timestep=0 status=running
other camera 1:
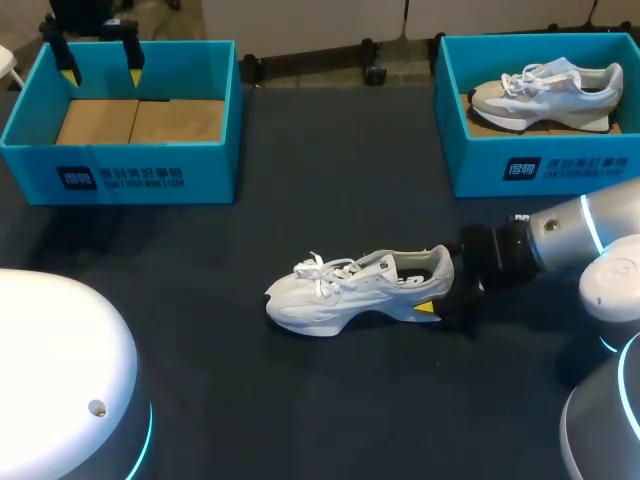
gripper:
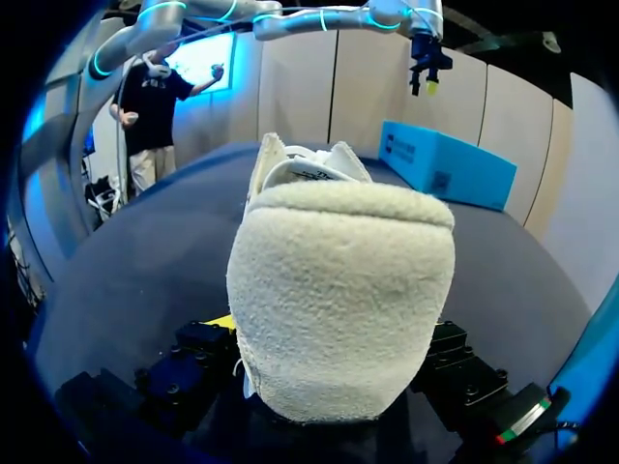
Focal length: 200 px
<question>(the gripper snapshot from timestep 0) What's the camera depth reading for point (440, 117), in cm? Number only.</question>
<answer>140.7</answer>
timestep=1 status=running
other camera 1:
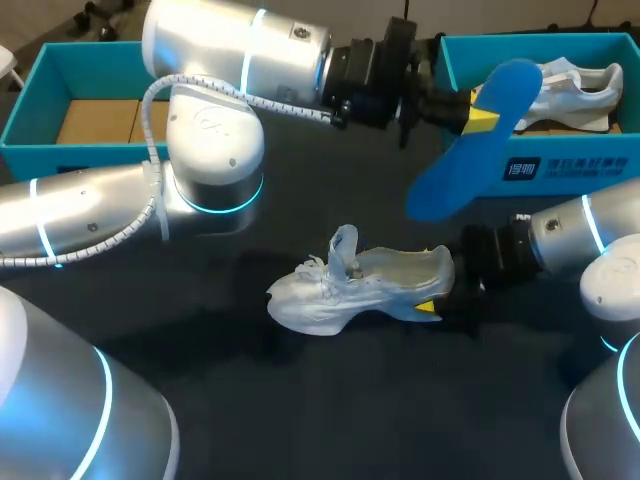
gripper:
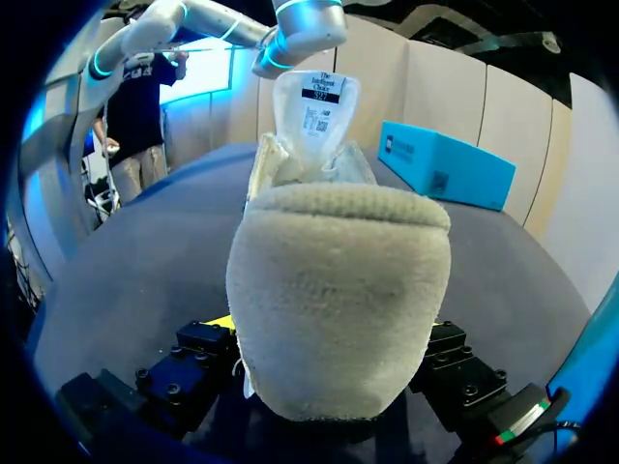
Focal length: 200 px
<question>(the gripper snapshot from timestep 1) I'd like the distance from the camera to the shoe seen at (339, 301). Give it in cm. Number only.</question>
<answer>5.3</answer>
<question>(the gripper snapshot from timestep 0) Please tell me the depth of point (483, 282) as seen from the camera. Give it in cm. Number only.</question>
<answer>18.4</answer>
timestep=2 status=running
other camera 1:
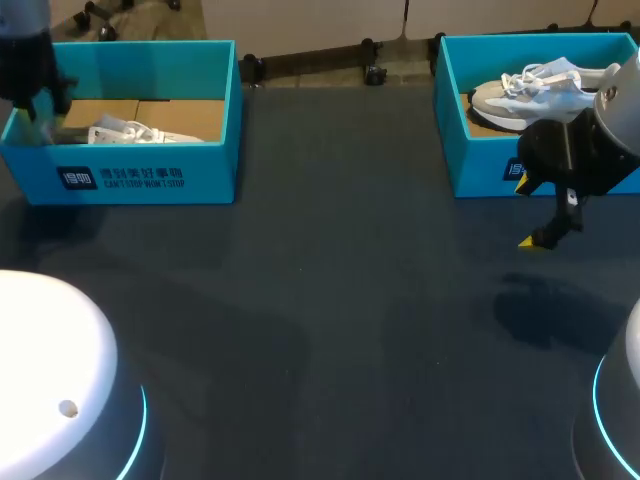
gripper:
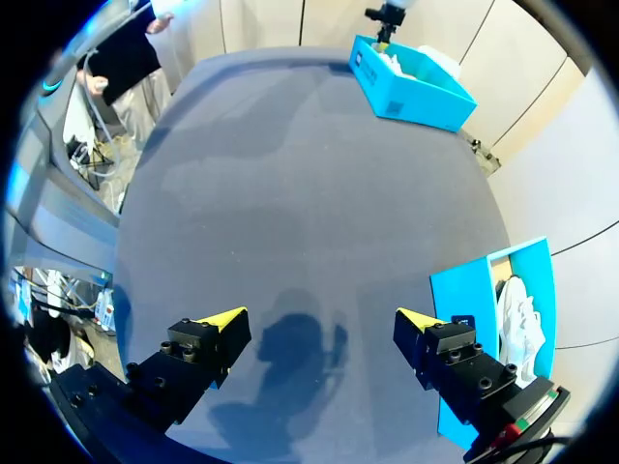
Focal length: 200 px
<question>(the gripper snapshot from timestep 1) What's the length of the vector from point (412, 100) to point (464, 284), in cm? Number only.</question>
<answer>193.0</answer>
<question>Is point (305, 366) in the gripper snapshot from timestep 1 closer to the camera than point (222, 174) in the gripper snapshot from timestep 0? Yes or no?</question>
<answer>yes</answer>
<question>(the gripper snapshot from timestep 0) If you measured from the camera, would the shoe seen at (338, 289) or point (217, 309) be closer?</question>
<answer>shoe seen at (338, 289)</answer>
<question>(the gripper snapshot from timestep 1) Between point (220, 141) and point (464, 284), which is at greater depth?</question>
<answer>point (220, 141)</answer>
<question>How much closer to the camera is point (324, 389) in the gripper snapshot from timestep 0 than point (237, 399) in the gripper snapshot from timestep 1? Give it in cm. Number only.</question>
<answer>3.6</answer>
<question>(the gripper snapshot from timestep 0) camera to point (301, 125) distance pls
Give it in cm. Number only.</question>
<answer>152.6</answer>
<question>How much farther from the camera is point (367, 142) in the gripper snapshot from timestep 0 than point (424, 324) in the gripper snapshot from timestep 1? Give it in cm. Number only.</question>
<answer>154.2</answer>
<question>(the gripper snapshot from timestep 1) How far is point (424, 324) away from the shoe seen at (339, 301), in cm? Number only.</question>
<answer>3.2</answer>
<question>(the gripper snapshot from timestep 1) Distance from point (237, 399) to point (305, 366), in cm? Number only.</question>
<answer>8.1</answer>
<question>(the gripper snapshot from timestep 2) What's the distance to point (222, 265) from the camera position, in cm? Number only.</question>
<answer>29.8</answer>
